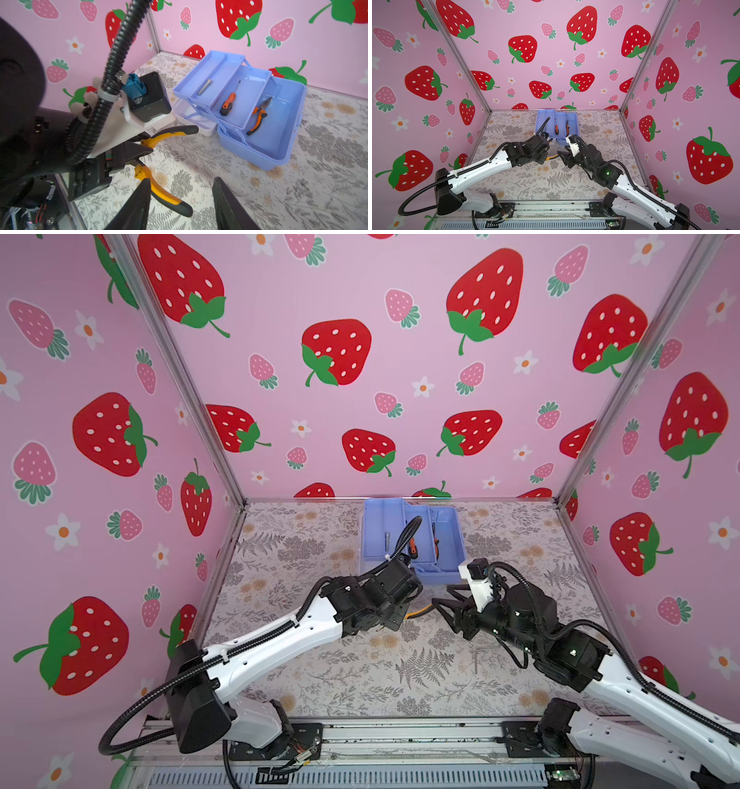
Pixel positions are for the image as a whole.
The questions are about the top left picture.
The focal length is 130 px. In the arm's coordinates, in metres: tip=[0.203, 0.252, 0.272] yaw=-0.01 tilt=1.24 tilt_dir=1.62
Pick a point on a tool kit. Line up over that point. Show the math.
Tool kit: at (259, 155)
Where the gripper would land: (190, 205)
Gap right in the image ≈ 0.142 m
Gap up in the image ≈ 0.098 m
Image right, in the arm's axes = (cos(yaw), sin(yaw)) = (cos(-0.01), sin(-0.01)) = (1.000, -0.010)
Image up, in the arm's axes = (-sin(yaw), cos(yaw)) = (0.010, 1.000)
Move = gap right · image right + gap up · image up = 0.142 · (1.000, -0.010) + 0.098 · (0.010, 1.000) = (0.143, 0.097) m
Goal = tip + move = (0.203, 0.252) + (0.143, 0.097) = (0.346, 0.349) m
Length of the move = √(0.143² + 0.097²) = 0.173 m
Lined up already (within 0.02 m)? 0.173 ≥ 0.02, so no
